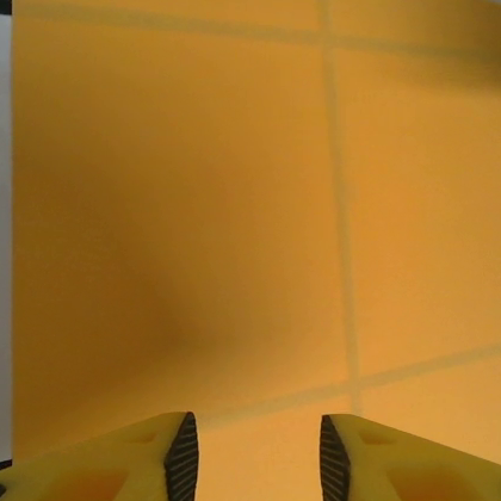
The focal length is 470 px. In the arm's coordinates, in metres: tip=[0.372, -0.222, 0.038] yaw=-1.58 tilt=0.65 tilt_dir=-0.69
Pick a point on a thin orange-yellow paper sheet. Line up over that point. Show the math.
Thin orange-yellow paper sheet: at (297, 185)
Spot straight below the gripper: (208, 400)
Offset right in the picture ~ 0.025 m
Offset up in the picture ~ 0.057 m
Picture right, in the arm's axes = (cos(yaw), sin(yaw)) = (cos(-1.58), sin(-1.58)) = (-0.009, -1.000)
Picture up, in the arm's axes = (-sin(yaw), cos(yaw)) = (1.000, -0.009)
Move = offset right * picture right + offset up * picture up = 0.025 * (-0.009, -1.000) + 0.057 * (1.000, -0.009) = (0.057, -0.026) m
New position = tip + move = (0.372, -0.222) + (0.057, -0.026) = (0.429, -0.248) m
Distance to move = sqrt(0.057**2 + (-0.026)**2) = 0.063 m
Lined up before moving (within 0.02 m)? 0.063 >= 0.02, so no
